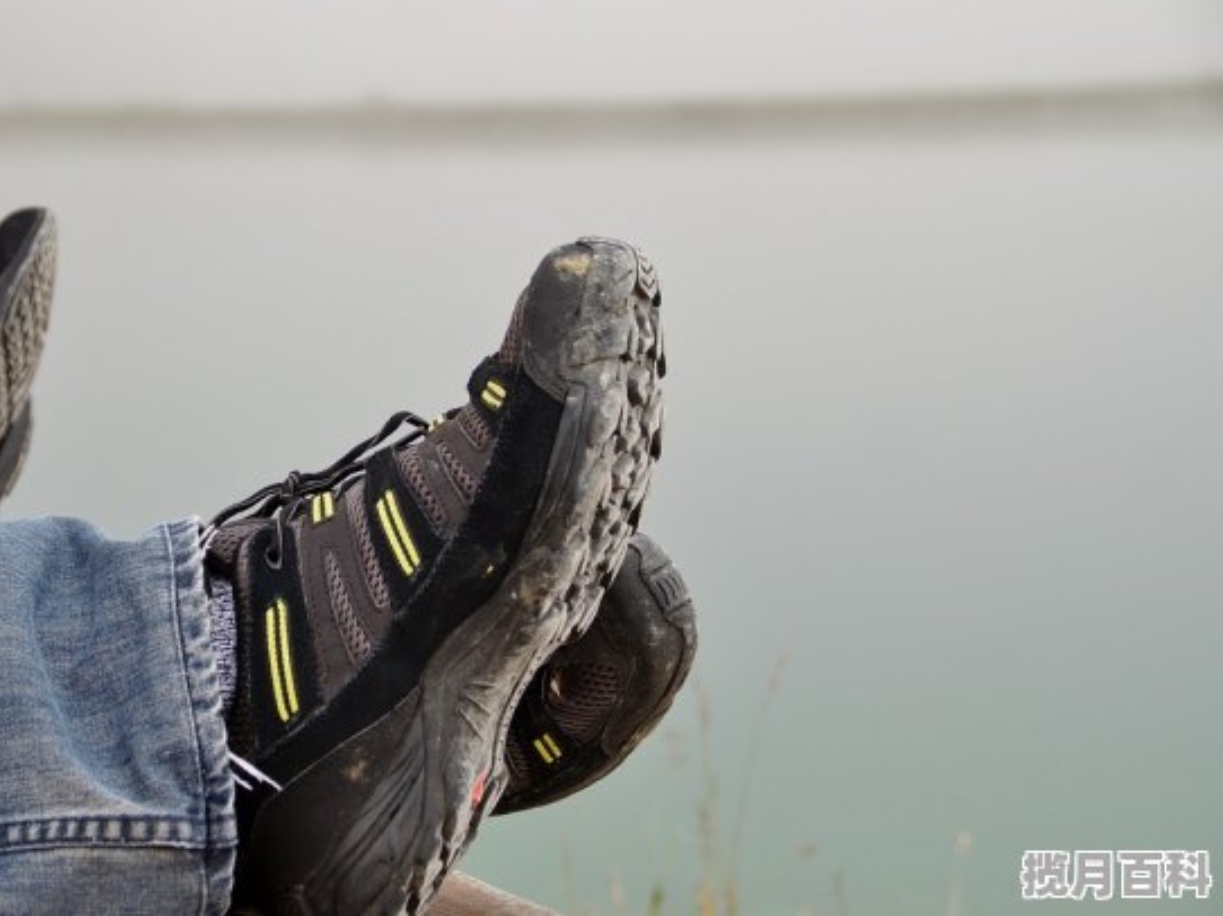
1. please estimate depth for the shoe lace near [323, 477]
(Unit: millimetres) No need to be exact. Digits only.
1092
